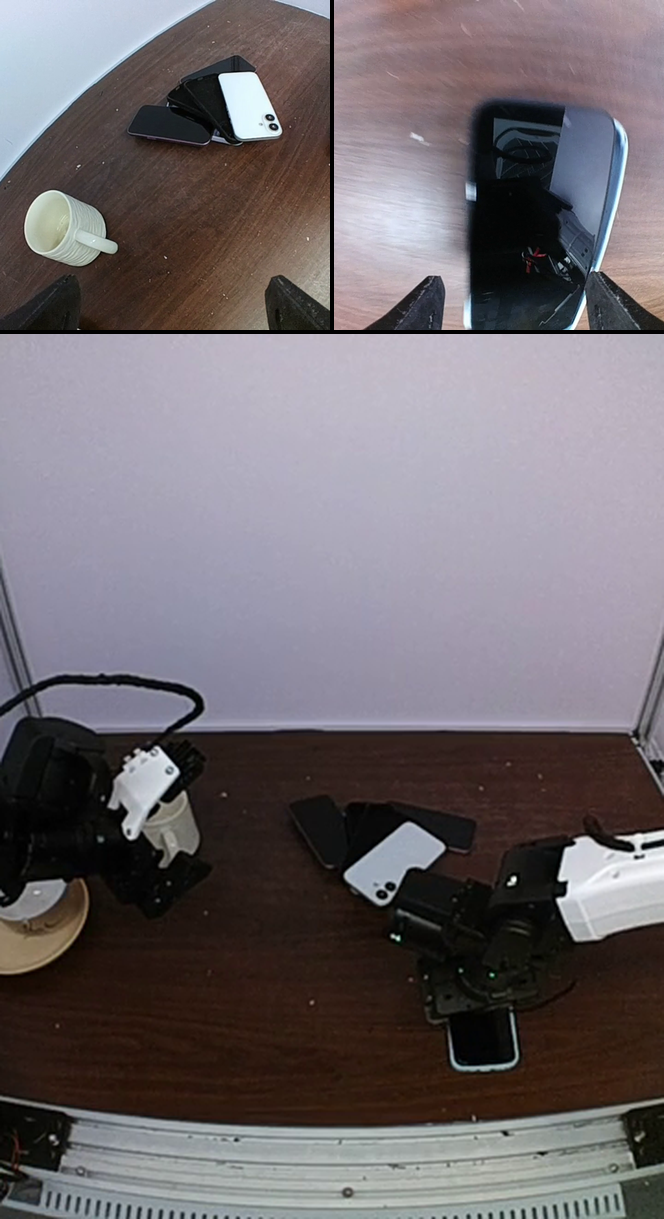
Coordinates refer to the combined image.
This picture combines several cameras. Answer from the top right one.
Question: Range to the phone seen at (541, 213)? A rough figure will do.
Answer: 13 cm.

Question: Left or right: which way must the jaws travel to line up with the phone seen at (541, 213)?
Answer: Right.

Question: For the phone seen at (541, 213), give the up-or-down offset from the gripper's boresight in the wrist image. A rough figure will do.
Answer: Up: 1 cm.

